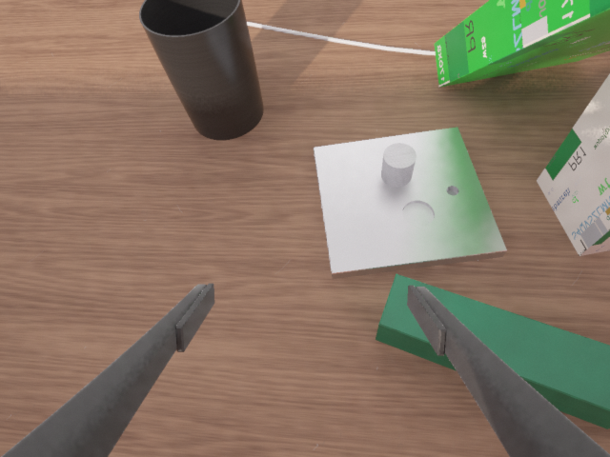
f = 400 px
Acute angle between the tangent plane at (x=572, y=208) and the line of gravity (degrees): 0 degrees
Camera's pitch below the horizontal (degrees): 60 degrees
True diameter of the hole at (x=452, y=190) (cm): 1.0 cm
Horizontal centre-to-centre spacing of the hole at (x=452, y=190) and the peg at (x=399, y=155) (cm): 4.8 cm
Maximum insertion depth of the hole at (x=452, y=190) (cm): 0.7 cm
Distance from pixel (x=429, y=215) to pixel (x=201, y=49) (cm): 22.1 cm
